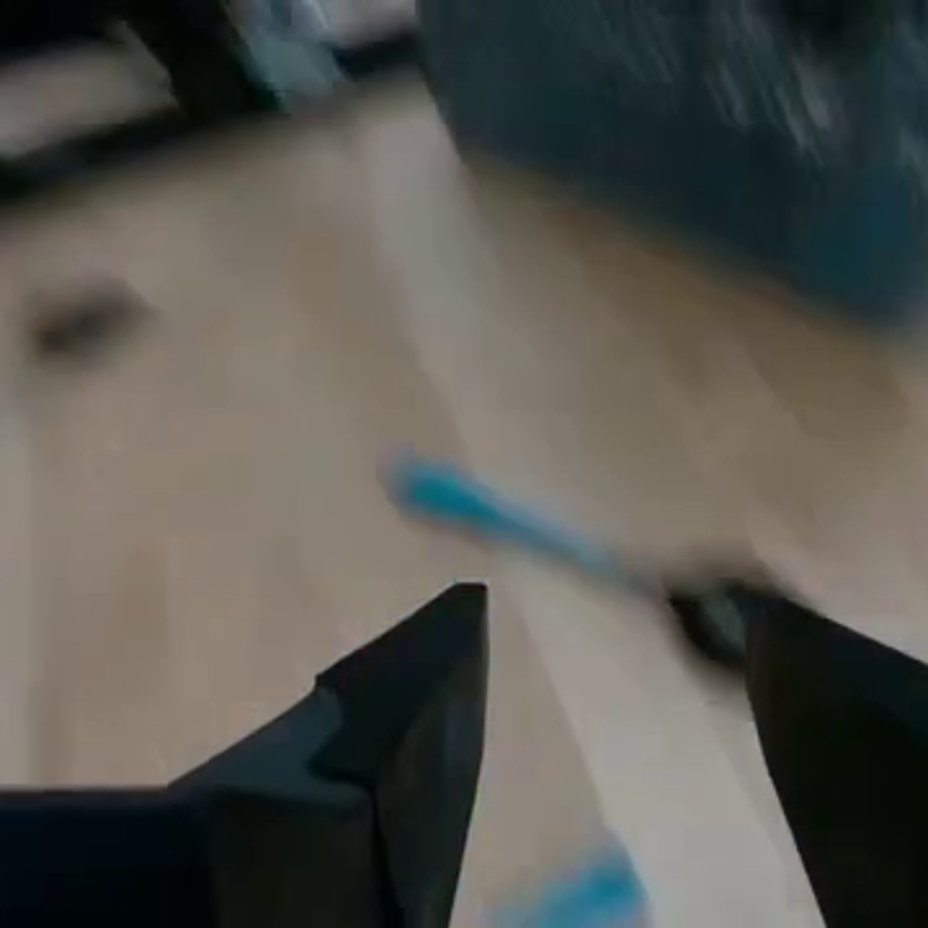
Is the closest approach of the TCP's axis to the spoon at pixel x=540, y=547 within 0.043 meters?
No
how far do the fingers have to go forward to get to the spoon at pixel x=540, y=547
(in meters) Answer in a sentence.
Along the tool axis, the spoon at pixel x=540, y=547 sits beyond the tool tip by 0.209 meters.
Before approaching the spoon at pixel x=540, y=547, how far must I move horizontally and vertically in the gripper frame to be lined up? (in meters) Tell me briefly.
You'd move 0.013 meters to the left and 0.092 meters down.
